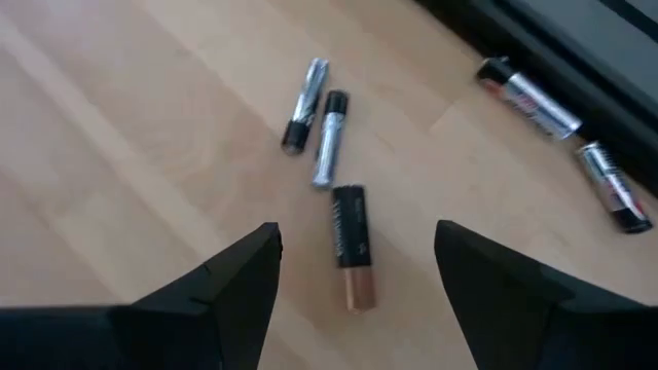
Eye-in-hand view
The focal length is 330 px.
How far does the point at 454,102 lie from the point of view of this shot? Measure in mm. 159mm.
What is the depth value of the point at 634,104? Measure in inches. 5.6in.
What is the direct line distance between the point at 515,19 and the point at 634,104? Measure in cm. 6.2cm.
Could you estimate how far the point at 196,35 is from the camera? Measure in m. 0.158m.
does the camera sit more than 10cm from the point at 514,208 Yes.
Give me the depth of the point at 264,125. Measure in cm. 15.1cm.
